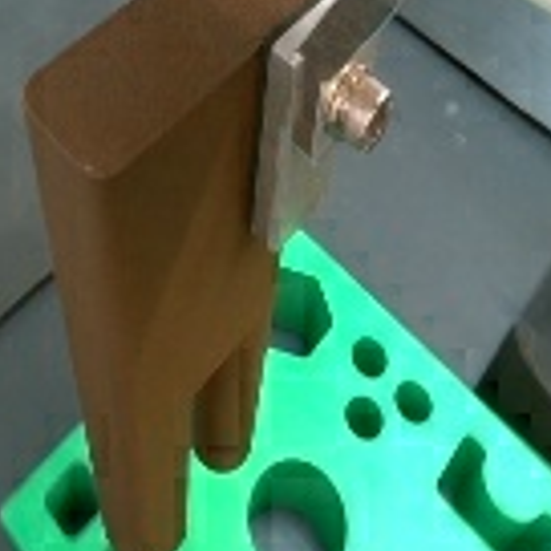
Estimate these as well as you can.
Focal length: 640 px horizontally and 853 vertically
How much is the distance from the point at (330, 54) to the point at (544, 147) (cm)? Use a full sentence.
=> Taking depth into account, the point at (330, 54) and the point at (544, 147) are 52.1 centimeters apart.
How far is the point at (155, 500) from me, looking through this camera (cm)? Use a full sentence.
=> Measured from the camera, the point at (155, 500) is 18.3 centimeters away.
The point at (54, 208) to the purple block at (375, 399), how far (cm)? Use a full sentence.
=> This photo doesn't show any purple block.
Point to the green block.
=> (386, 528)
